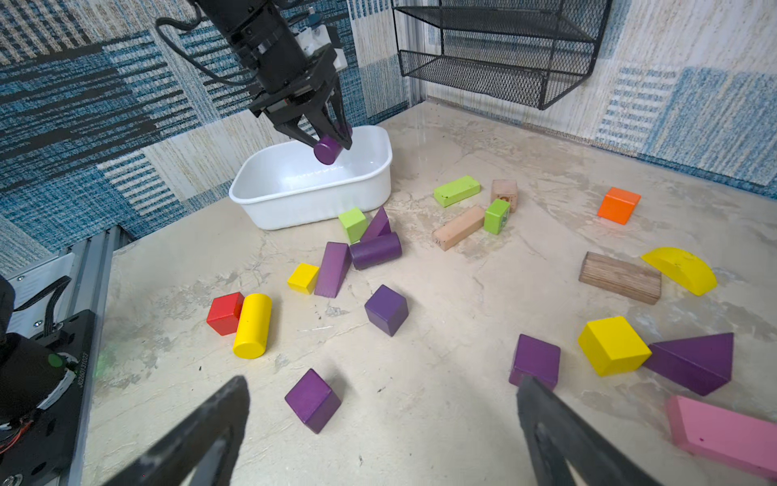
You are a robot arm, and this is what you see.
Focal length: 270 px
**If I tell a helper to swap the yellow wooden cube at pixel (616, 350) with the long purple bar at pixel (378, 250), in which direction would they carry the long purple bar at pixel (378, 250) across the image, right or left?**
right

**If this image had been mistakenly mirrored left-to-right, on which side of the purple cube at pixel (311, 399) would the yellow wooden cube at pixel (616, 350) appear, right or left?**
left

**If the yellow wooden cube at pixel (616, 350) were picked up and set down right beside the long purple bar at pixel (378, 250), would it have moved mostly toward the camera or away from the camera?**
away from the camera

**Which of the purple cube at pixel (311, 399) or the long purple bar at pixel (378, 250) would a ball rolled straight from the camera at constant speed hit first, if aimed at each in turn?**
the purple cube

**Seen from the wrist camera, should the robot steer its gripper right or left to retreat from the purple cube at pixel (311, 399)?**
right

